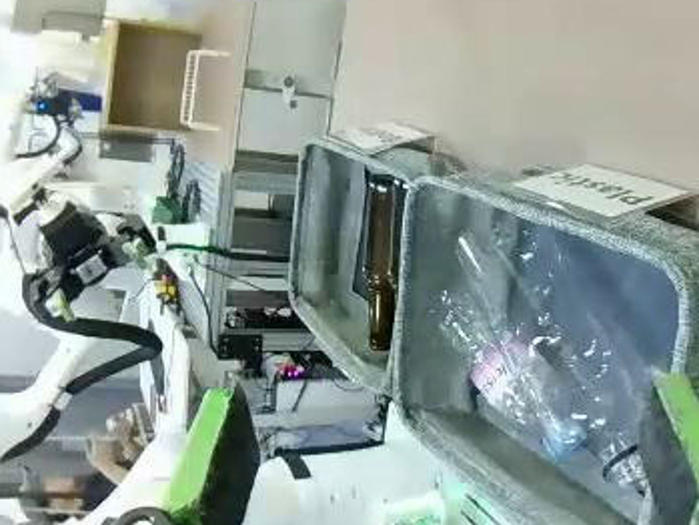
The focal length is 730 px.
The estimated depth of point [483, 149] from the camera is 26.5 inches.
Point [217, 35] lies at a distance from point [55, 275] of about 66.6 inches.
When point [525, 451] and point [451, 133] are compared by camera distance, the farther is point [451, 133].
From the viewpoint, point [299, 5] is farther than point [55, 275] by approximately 77.1 inches.
Going straight from point [451, 133] to point [591, 333] covers 11.4 inches.
In the real scene, point [299, 5] and point [525, 451] are separated by 98.6 inches, point to point.
